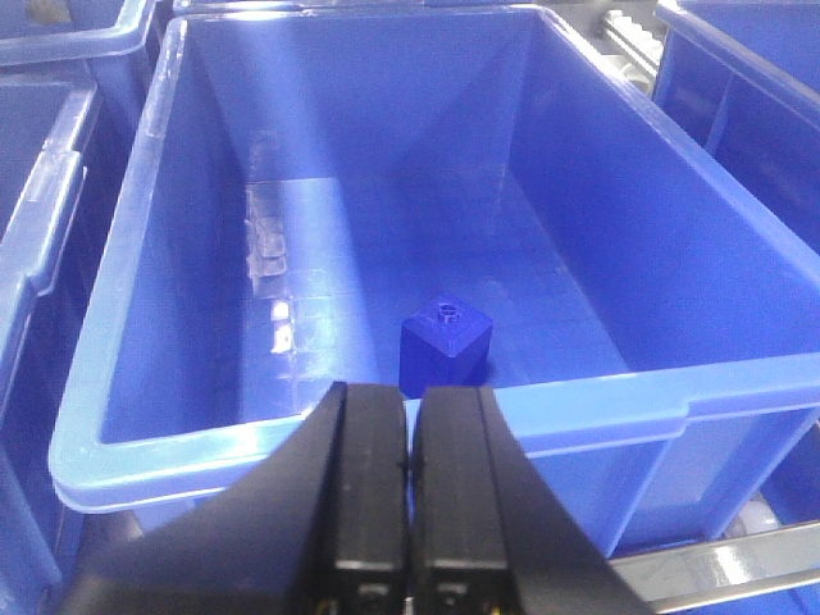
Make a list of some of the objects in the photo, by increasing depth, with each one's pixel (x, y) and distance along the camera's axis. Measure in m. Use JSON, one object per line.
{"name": "blue plastic bin", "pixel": [57, 197], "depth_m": 0.355}
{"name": "small blue cube", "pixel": [447, 341], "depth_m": 0.409}
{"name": "blue plastic bin", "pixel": [742, 78], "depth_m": 0.534}
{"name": "blue plastic bin", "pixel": [296, 186], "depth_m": 0.664}

